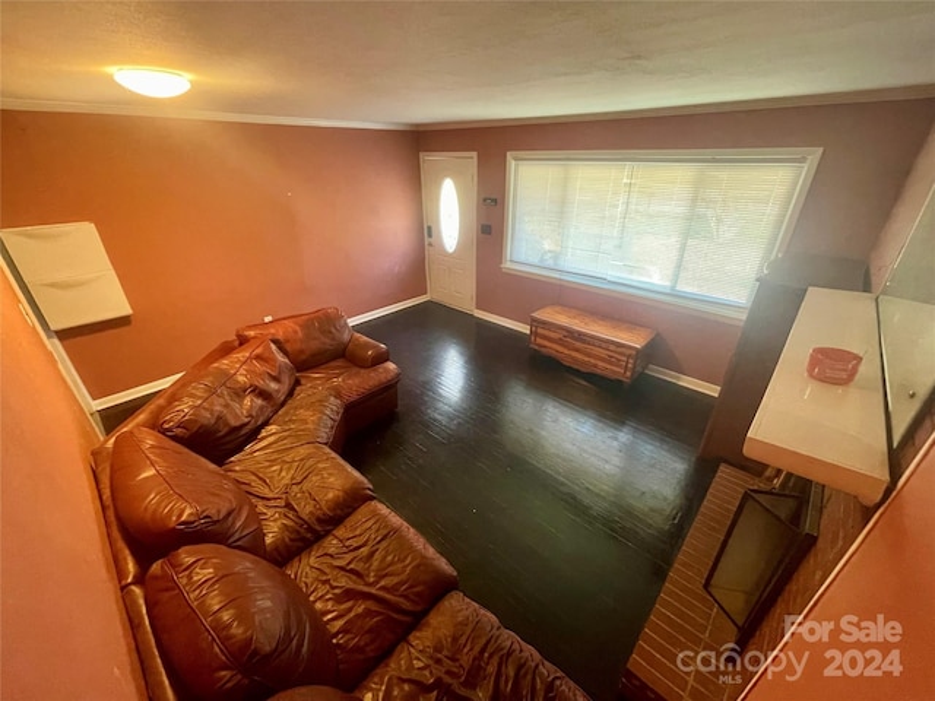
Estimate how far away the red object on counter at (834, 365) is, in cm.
114.1
